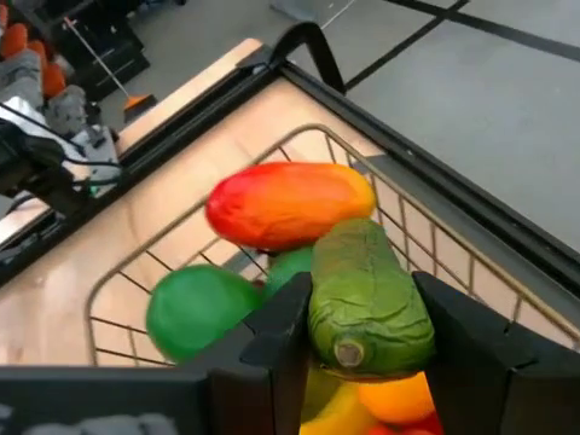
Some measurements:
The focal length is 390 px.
the red-orange mango grip opening: 0.058 m
depth of the red-orange mango: 0.240 m
the red-orange mango end-to-end length: 0.108 m
